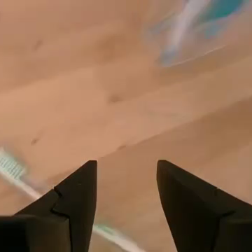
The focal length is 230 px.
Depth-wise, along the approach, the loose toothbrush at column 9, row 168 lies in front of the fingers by 0.079 m.
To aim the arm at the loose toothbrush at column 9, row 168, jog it 0.095 m left and 0.046 m down.
